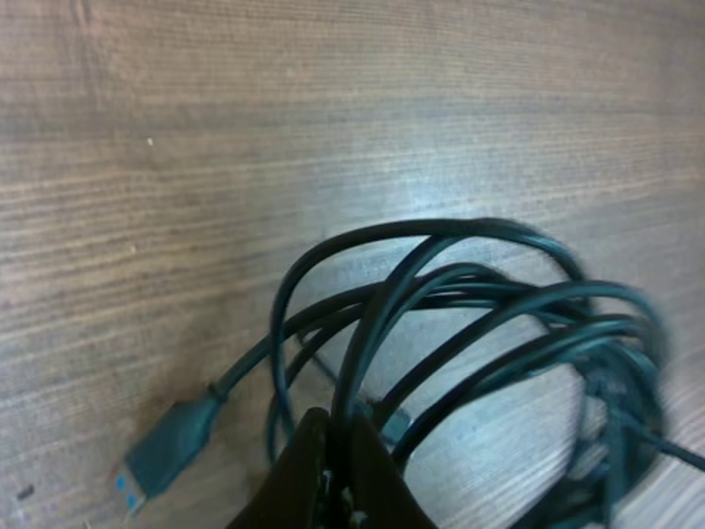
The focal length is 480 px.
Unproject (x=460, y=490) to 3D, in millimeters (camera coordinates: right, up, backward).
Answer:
(50, -105, -221)

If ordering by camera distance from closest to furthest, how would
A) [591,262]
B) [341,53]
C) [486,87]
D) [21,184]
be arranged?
[21,184], [341,53], [486,87], [591,262]

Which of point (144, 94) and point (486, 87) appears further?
point (486, 87)

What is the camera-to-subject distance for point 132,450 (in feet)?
0.467

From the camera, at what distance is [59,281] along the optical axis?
0.130 meters

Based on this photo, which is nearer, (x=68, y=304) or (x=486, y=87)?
(x=68, y=304)

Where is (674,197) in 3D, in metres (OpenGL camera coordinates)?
(0.217, 0.045, -0.323)

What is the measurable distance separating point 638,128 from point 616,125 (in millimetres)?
26

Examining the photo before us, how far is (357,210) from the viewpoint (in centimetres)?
18.4

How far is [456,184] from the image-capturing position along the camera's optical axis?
0.694 feet

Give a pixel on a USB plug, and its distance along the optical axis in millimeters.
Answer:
[171, 448], 143 millimeters

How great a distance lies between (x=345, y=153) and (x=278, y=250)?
0.150 feet

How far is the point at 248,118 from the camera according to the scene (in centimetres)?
15.9

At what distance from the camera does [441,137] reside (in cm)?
20.6

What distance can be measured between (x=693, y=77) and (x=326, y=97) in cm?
30.0

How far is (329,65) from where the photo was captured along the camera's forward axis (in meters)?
0.174

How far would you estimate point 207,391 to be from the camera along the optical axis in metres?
0.154

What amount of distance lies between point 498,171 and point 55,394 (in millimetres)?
197
